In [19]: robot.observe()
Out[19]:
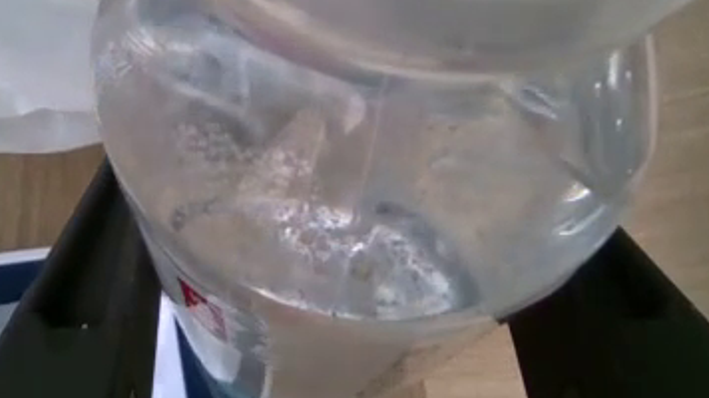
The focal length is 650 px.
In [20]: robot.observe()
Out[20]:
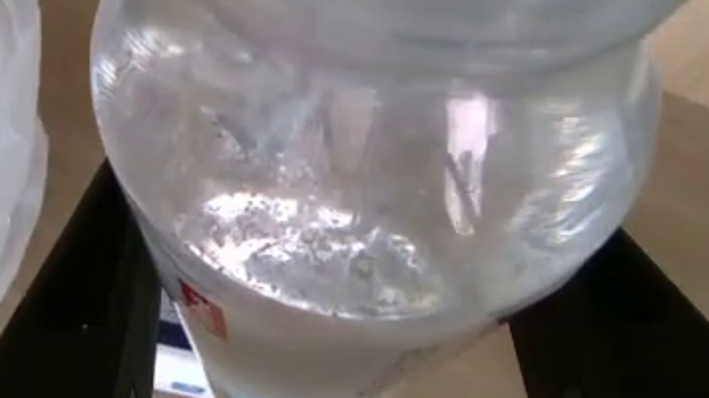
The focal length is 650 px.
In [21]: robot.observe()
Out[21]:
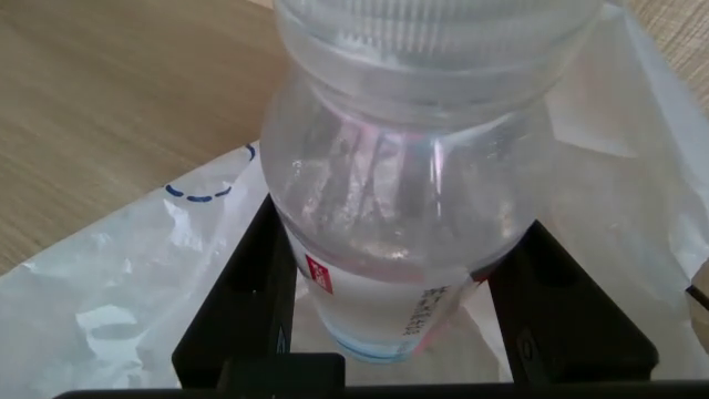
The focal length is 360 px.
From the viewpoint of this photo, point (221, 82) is 11.8in away.
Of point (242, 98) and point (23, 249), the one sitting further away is point (242, 98).
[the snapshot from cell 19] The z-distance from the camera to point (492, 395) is 16.2in.
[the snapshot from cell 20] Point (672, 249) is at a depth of 20.6in.
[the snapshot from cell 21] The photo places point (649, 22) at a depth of 8.2in.
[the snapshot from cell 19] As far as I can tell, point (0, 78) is 6.0in from the camera.
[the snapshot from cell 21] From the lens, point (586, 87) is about 9.9in away.
